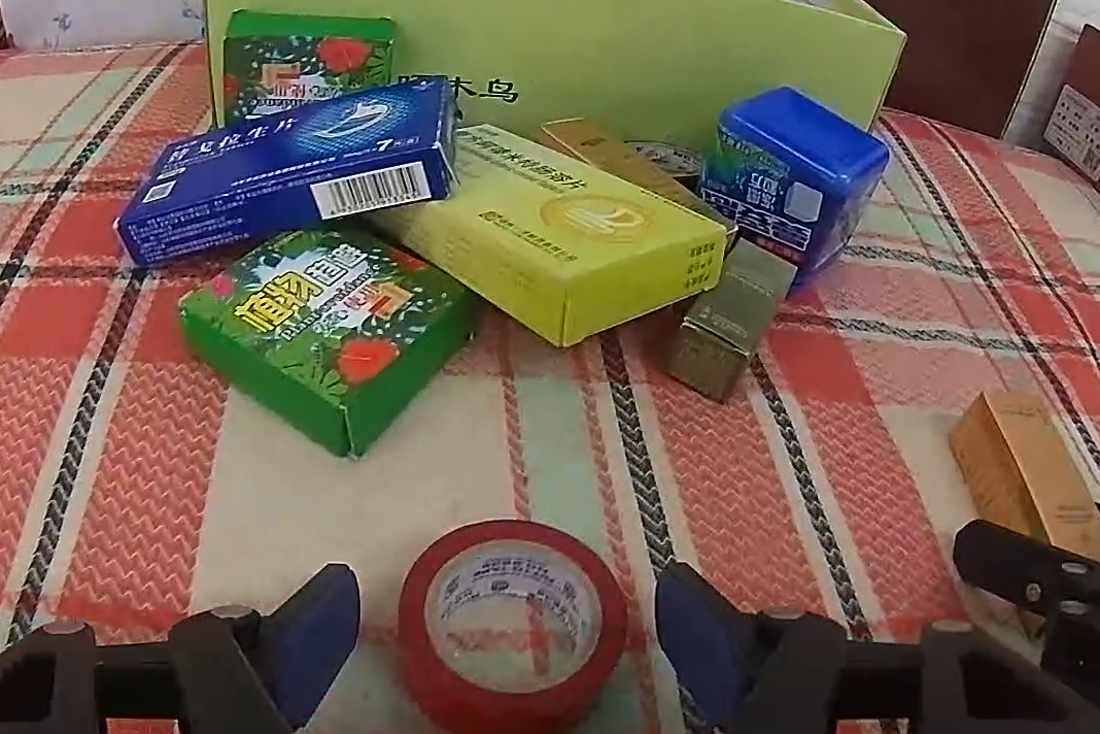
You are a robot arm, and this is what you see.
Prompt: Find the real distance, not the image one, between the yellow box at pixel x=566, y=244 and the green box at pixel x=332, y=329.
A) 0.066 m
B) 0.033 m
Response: A

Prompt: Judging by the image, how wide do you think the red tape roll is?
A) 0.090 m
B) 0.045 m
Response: B

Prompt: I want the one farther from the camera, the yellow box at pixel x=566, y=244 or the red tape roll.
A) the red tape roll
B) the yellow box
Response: B

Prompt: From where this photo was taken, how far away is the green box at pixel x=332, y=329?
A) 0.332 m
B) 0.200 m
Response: B

